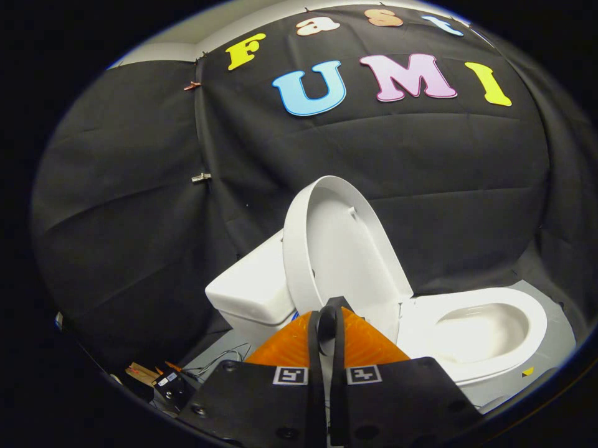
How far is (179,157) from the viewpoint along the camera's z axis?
0.937m

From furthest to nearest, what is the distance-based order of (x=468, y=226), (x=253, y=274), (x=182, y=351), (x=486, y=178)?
(x=182, y=351)
(x=468, y=226)
(x=486, y=178)
(x=253, y=274)

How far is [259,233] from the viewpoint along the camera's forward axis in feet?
3.718

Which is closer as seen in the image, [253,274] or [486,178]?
[253,274]

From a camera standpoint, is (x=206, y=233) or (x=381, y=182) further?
(x=206, y=233)

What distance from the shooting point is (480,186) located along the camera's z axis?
57.5 cm

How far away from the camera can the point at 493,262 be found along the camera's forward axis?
640 millimetres

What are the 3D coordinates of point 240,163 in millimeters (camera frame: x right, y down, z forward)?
(-312, -362, 1001)

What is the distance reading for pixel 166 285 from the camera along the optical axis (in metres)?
0.861

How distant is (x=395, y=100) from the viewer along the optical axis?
60.3 centimetres

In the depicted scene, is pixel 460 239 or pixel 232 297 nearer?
pixel 232 297

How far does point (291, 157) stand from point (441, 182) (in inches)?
25.58

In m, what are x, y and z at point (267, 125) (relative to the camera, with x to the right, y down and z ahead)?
(-0.165, -0.533, 0.857)

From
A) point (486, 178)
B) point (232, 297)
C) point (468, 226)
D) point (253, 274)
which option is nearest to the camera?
point (232, 297)

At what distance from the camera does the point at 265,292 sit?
179 mm

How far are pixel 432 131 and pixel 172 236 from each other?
1.308 metres

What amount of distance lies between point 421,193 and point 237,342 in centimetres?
121.4

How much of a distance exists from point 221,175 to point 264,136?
0.370m

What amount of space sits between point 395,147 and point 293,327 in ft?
2.619

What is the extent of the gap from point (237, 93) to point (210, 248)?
1.003 metres

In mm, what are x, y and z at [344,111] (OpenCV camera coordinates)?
(164, -536, 704)

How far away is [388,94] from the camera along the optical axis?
23.81 inches

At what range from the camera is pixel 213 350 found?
2.799 ft
